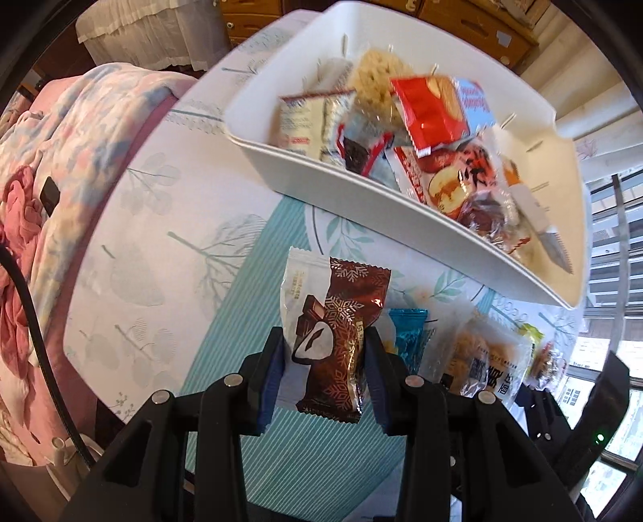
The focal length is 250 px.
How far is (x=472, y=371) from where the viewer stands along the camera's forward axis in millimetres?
157

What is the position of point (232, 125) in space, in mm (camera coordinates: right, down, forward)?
(-58, -98, 138)

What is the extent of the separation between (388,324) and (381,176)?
0.119 m

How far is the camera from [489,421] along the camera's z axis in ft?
0.170

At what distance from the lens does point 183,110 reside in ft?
0.703

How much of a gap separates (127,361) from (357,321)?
9.42 inches

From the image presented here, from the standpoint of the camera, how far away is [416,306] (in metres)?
0.200

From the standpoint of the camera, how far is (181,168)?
0.677 feet

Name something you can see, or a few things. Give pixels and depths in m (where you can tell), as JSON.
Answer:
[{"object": "brown chocolate snack packet", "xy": [337, 321], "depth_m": 0.110}, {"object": "white basin", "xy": [361, 192]}, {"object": "pink flowered cloth", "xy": [60, 160]}]

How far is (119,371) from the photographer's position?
184 millimetres

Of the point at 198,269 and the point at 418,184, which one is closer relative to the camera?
the point at 418,184

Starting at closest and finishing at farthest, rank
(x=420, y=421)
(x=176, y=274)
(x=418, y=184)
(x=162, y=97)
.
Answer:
(x=420, y=421) < (x=418, y=184) < (x=176, y=274) < (x=162, y=97)

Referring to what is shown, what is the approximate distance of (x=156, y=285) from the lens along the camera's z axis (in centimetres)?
19.5

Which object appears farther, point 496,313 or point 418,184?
point 496,313

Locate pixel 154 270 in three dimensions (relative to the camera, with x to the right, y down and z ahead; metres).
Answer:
(-0.155, -0.002, 0.196)

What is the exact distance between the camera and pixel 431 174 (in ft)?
0.521

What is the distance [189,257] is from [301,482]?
0.800ft

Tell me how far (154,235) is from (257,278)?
116mm
